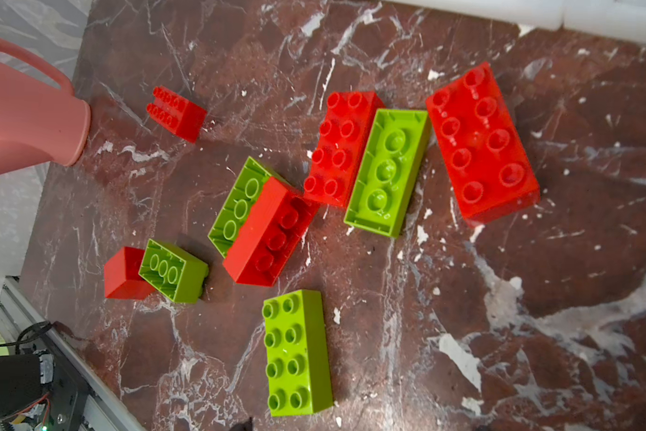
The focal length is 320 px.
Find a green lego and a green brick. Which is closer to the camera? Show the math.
Green lego: pixel (176, 272), depth ≈ 24.9 cm
Green brick: pixel (400, 132), depth ≈ 17.2 cm
Comparison: 17.2 < 24.9
Closer to the camera: green brick
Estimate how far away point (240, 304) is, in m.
0.24
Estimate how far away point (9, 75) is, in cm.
39.2
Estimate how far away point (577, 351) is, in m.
0.13
